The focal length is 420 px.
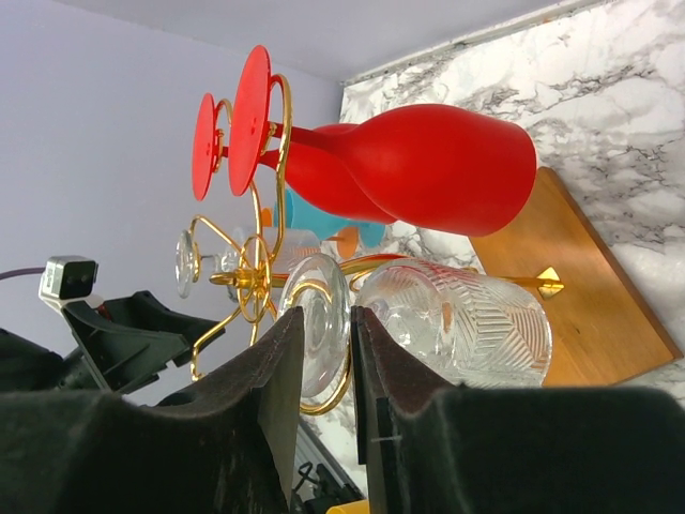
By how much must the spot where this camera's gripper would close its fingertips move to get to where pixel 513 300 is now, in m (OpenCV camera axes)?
(0.086, 0.000, 0.051)

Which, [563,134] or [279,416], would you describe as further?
[563,134]

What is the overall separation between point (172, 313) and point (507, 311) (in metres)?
0.387

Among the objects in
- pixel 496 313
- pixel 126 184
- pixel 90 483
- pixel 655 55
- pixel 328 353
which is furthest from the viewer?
pixel 126 184

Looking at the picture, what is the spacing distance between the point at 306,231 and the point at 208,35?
0.552 meters

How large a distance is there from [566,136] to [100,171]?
0.717 meters

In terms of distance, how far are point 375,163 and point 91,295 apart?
1.215ft

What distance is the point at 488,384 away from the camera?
18.4 centimetres

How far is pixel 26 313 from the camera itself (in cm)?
70.6

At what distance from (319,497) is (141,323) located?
1.634ft

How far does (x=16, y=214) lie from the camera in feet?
2.219

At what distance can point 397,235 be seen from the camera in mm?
665

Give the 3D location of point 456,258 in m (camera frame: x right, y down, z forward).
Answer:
(0.146, -0.002, 0.553)

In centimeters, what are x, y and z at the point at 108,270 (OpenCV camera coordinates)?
(-43.2, 1.9, 75.9)

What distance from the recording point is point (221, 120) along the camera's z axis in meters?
0.281

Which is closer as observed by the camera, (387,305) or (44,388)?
(387,305)

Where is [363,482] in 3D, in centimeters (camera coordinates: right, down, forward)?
(3.0, 37.5, 70.2)

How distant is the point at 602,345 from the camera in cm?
36.7

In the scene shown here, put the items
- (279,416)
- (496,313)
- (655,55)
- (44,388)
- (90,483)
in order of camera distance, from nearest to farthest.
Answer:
(90,483), (279,416), (496,313), (655,55), (44,388)

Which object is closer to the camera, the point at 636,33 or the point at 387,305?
the point at 387,305

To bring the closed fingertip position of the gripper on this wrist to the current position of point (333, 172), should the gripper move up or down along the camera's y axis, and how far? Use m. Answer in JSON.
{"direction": "up", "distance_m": 0.085}

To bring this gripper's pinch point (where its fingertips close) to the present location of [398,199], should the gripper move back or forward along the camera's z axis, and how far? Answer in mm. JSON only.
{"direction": "forward", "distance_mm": 97}

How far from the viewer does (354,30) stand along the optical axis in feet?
2.061

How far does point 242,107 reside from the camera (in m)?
0.227

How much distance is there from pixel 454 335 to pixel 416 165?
0.107m

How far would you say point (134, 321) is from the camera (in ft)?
1.477

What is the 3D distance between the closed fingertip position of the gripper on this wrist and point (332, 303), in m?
0.005
